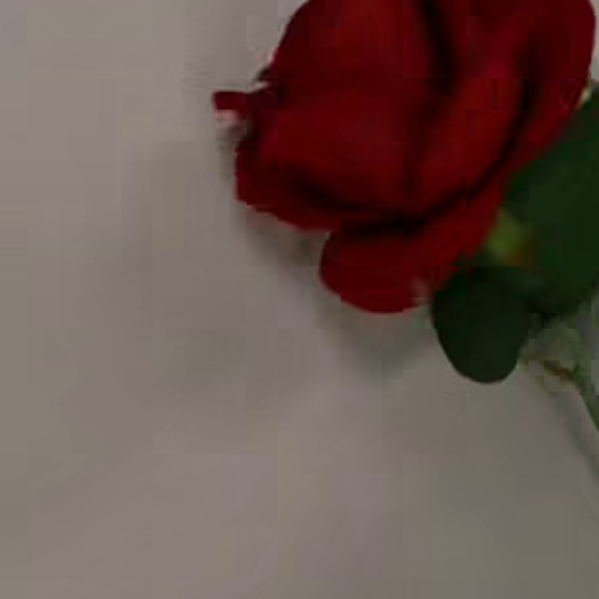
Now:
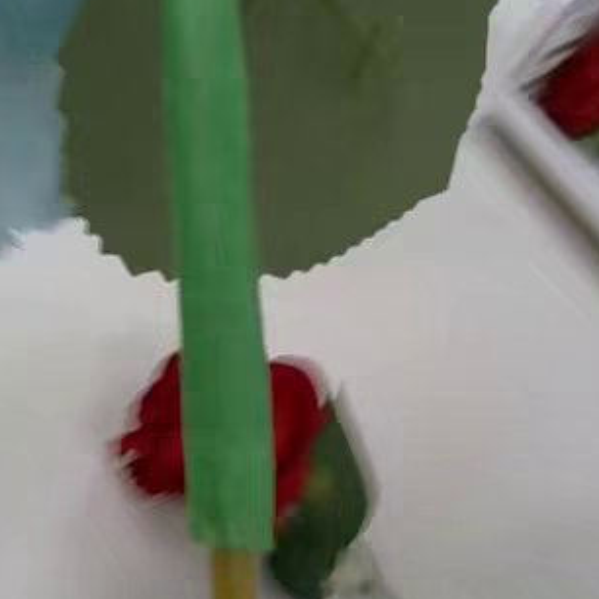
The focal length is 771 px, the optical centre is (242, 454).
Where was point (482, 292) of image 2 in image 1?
out of view
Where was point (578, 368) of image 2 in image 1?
out of view
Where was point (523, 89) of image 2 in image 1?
out of view
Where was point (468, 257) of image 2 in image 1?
out of view
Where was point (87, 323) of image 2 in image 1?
out of view
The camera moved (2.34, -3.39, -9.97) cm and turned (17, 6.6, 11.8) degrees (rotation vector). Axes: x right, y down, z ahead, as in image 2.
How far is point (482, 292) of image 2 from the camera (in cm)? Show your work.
Match in image 1: out of view, so can't triangulate
Depth ~ 57.5 cm
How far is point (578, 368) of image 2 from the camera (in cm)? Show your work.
Match in image 1: out of view, so can't triangulate
Depth ~ 59.3 cm
